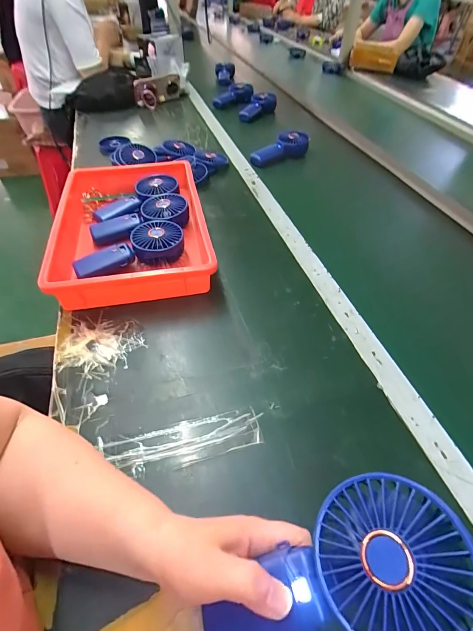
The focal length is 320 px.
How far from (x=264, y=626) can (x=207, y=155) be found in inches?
34.79

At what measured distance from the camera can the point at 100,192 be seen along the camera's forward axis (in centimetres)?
69.7

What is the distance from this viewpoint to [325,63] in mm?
1733

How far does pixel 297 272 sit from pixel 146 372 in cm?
30.9

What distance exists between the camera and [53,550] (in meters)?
0.261

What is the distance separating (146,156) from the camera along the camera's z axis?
32.72 inches

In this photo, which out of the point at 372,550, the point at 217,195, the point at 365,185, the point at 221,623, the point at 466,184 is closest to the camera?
the point at 372,550

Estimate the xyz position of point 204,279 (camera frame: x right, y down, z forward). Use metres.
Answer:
(-0.049, -0.054, 0.483)

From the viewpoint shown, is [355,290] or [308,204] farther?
[355,290]

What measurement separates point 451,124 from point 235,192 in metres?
1.030

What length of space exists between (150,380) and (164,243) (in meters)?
0.253

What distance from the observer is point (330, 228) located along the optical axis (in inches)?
47.18

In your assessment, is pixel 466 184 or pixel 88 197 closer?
pixel 88 197

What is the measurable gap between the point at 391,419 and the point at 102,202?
66.9 cm

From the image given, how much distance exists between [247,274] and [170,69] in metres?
1.142

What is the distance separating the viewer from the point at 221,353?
44.5cm

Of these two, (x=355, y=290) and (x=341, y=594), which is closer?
(x=341, y=594)

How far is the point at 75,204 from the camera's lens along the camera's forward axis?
663 mm

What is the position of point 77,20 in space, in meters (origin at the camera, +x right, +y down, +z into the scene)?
(-0.584, -1.081, 1.183)

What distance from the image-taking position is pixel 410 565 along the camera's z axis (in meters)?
0.171

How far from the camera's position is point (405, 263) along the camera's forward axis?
49.00 inches

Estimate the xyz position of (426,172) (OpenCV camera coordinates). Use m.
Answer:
(0.803, -0.602, 1.361)

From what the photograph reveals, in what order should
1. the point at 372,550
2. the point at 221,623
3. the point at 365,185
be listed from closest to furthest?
the point at 372,550, the point at 221,623, the point at 365,185
